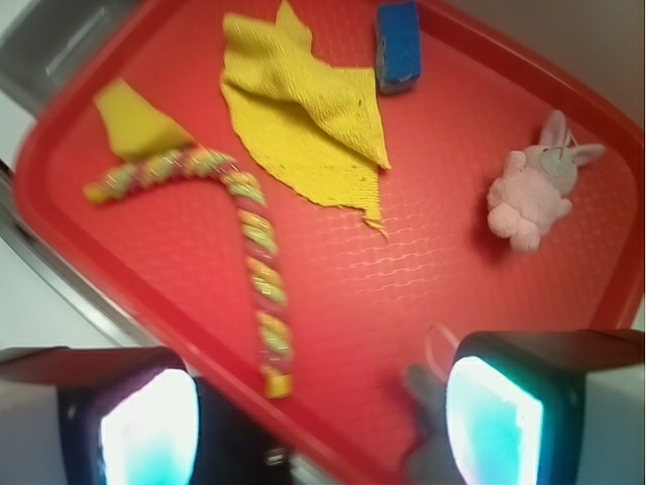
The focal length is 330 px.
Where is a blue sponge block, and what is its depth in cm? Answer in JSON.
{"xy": [398, 20], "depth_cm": 22.9}
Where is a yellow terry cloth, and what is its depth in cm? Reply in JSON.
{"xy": [306, 118], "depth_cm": 22.2}
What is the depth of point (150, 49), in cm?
25.7
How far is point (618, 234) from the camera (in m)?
0.21
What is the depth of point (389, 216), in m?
0.21
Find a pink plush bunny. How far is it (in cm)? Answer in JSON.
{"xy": [526, 199], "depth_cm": 18.3}
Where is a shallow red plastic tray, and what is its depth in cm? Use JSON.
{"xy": [163, 250], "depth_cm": 22.2}
